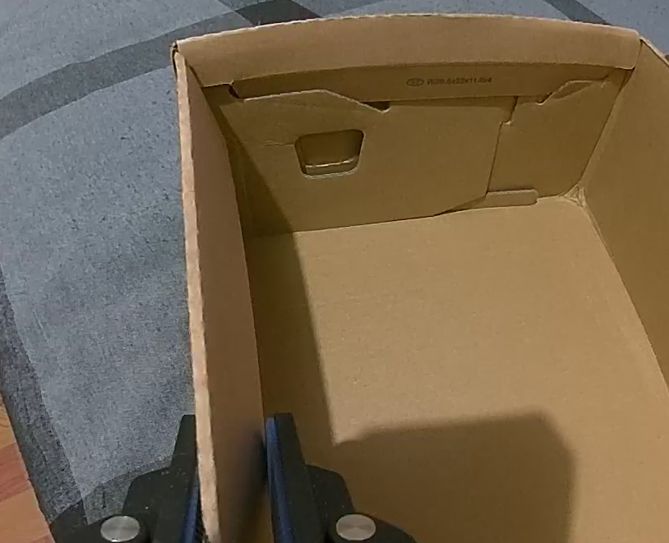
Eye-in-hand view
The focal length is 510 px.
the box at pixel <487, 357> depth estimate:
0.22 metres
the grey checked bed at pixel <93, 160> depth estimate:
0.28 metres
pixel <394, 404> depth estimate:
0.21 metres
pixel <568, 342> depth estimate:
0.23 metres
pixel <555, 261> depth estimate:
0.26 metres
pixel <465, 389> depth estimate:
0.22 metres
